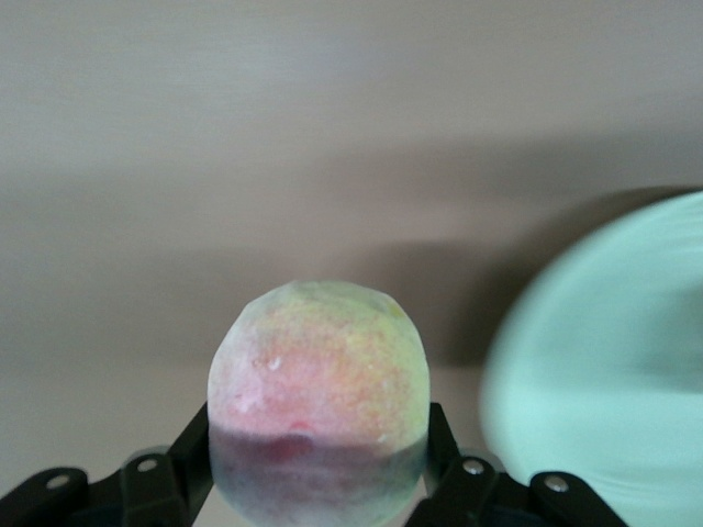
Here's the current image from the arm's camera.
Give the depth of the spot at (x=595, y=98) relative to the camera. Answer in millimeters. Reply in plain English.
The estimated depth of the spot at (x=595, y=98) from the camera is 211 mm.
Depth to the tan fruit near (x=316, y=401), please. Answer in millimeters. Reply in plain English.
The camera sees the tan fruit near (x=316, y=401) at a depth of 122 mm.
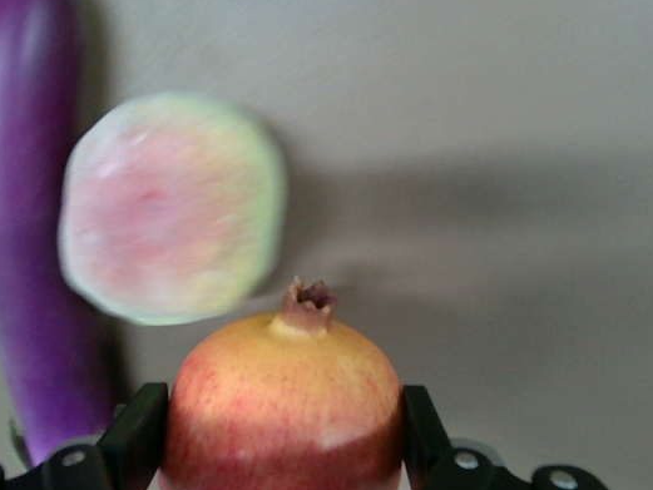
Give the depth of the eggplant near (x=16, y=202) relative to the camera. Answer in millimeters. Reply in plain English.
The estimated depth of the eggplant near (x=16, y=202) from the camera is 170 mm.
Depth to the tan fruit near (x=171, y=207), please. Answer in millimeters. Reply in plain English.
The camera sees the tan fruit near (x=171, y=207) at a depth of 144 mm.
